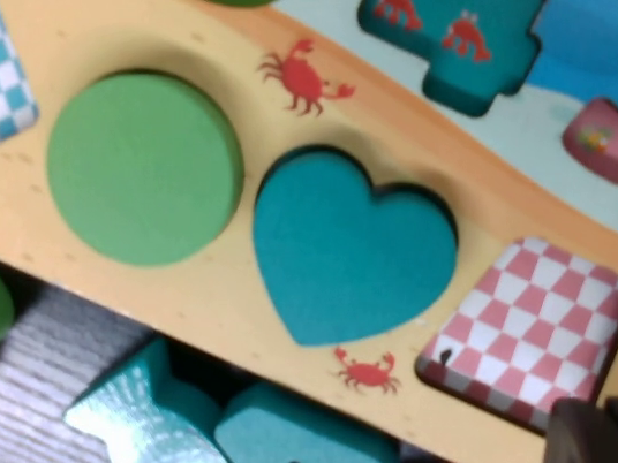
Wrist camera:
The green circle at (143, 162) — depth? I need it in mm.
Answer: 122
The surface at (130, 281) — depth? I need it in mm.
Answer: 135
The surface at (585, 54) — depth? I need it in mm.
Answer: 115
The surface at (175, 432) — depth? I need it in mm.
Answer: 136
